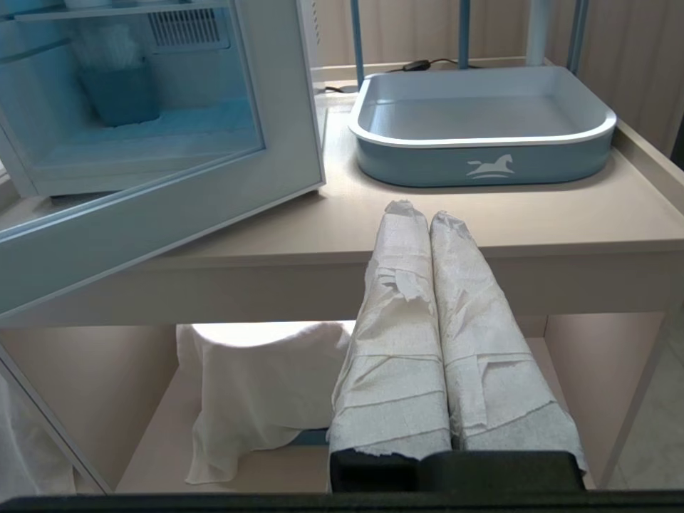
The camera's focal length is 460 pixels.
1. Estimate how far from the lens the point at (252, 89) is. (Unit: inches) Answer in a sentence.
In this image, the depth of the point at (252, 89) is roughly 19.0 inches.
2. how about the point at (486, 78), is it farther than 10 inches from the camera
Yes.
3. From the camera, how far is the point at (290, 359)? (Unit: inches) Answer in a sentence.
As far as I can tell, the point at (290, 359) is 29.2 inches from the camera.
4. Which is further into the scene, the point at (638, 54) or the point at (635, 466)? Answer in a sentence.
Measured from the camera, the farther of the point at (638, 54) and the point at (635, 466) is the point at (635, 466).
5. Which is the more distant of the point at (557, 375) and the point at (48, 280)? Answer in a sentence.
As for the point at (557, 375) and the point at (48, 280), the farther away is the point at (557, 375).
